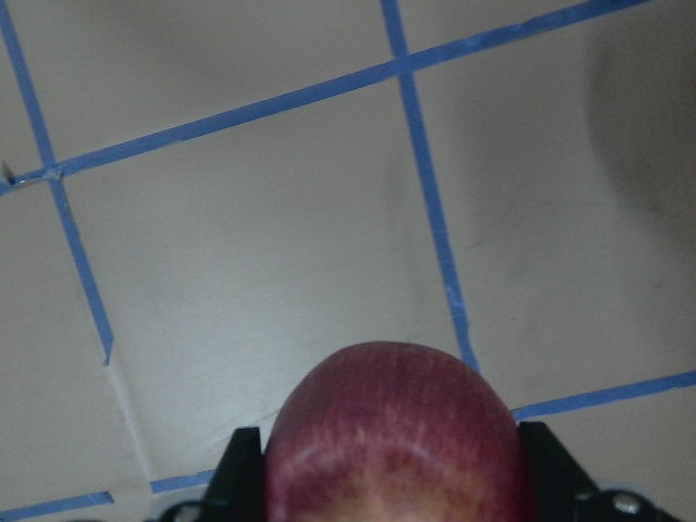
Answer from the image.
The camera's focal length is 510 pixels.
1. Point (169, 161) is how far from the camera?
Roughly 33.2 cm.
2. So how far away from us is point (78, 206) in this picture?
Around 34.3 cm.
3. What's the z-distance of point (293, 420) from the camera?
It's about 12.9 cm away.
4. Give me the depth of point (408, 268).
The camera is 33.0 cm from point (408, 268).
5. Are the camera and point (101, 327) separated by more than 68 cm? Return a boolean.
false
6. how far away is point (89, 275) from the camera in this shot
It's roughly 35.1 cm from the lens.
7. How far do you reckon point (293, 420) is from point (169, 161)?
roughly 25.1 cm
